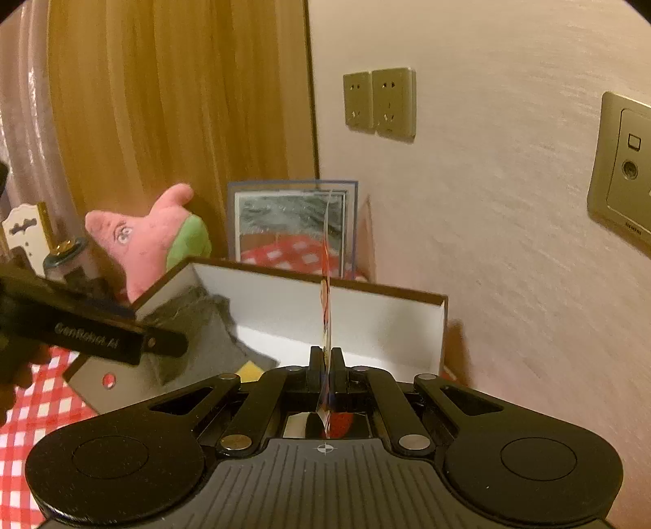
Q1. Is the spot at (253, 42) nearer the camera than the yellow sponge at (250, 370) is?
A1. no

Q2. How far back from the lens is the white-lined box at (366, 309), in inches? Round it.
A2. 13 in

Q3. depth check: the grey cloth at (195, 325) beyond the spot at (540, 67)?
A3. yes

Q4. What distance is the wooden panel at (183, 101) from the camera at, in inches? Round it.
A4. 17 in

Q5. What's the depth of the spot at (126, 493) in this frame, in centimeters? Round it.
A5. 3 cm

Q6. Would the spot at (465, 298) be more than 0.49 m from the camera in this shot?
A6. no

